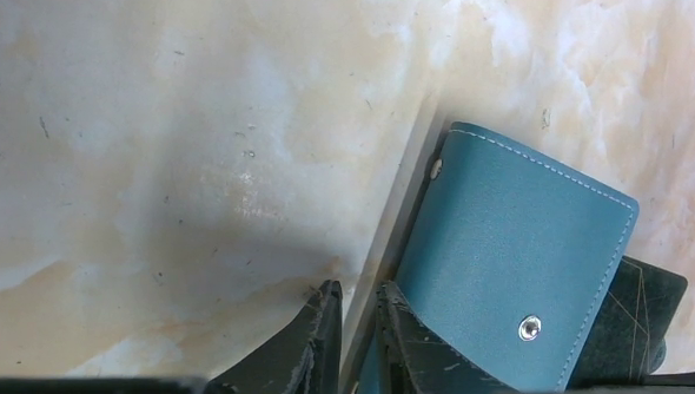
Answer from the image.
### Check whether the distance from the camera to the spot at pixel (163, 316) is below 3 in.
No.

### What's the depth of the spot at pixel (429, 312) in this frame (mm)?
153 mm.

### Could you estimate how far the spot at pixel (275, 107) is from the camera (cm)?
13.1 cm.

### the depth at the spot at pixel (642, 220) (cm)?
24.9 cm.

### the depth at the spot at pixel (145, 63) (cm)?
11.2 cm.

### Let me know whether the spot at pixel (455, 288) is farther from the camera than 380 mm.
No.

